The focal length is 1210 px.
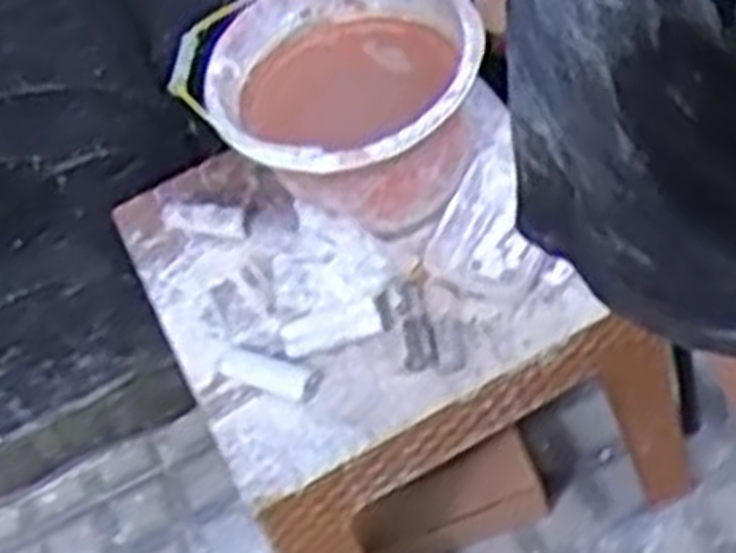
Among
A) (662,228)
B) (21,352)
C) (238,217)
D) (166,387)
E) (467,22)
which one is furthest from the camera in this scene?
(166,387)

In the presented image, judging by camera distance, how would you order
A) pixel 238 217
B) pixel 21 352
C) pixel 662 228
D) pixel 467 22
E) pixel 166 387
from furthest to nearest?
pixel 166 387 → pixel 21 352 → pixel 238 217 → pixel 467 22 → pixel 662 228

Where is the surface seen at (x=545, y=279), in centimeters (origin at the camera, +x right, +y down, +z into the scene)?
(17.9, 0.3, 121.9)

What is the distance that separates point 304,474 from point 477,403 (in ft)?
0.585

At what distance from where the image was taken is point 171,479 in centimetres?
169.8

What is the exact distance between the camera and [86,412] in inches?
65.81

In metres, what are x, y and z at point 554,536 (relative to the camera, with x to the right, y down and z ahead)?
(0.238, 0.330, 1.540)

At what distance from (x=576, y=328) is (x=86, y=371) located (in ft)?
2.422

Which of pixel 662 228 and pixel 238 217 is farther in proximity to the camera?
pixel 238 217

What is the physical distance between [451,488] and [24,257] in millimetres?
580

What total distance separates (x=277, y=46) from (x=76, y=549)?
2.576 ft

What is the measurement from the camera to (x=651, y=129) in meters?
0.288

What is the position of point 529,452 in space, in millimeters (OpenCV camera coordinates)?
(205, 223, 1535)

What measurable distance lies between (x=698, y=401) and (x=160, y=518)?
0.733 m

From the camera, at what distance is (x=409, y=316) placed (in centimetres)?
120.5

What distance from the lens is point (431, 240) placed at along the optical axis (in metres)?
1.258

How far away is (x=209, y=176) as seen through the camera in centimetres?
137.4

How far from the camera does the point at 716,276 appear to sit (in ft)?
1.064

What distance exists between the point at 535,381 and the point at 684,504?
438mm

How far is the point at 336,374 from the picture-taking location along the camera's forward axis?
1.209 metres

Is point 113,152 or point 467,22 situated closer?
point 467,22

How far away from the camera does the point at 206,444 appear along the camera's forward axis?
1725 mm

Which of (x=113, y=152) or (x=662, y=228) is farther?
(x=113, y=152)
